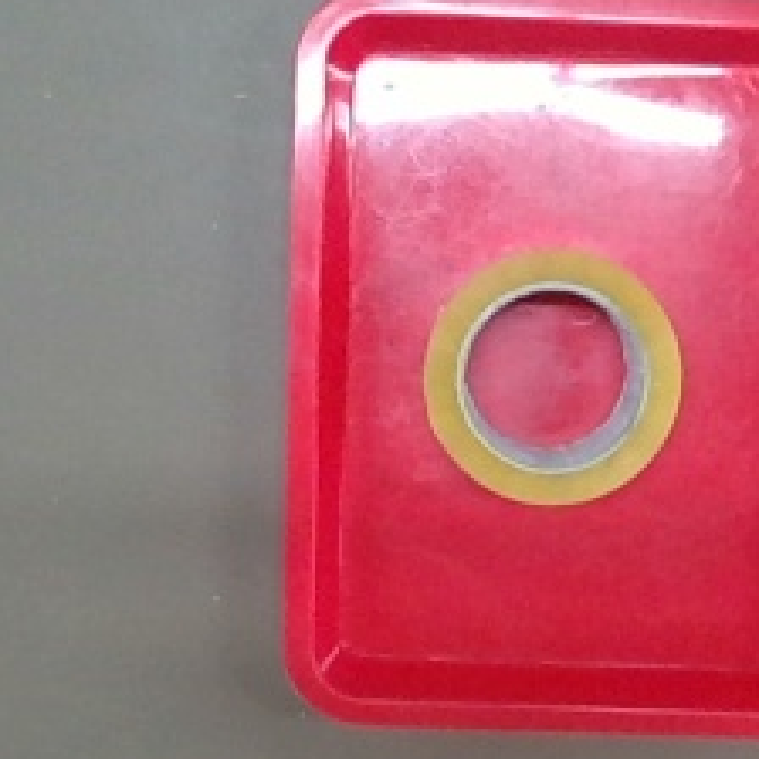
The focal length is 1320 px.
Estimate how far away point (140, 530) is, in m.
0.624
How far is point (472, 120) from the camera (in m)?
0.596
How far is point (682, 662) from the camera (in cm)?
63.3
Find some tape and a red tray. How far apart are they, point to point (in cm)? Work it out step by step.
Tape: at (550, 476), depth ≈ 60.1 cm
Red tray: at (675, 154), depth ≈ 59.8 cm
Difference in the image plane ≈ 15.8 cm
Depth difference = 60.1 - 59.8 = 0.3 cm
Distance = √(difference in the image plane² + depth difference²) = √(15.8² + 0.3²) = 15.8 cm
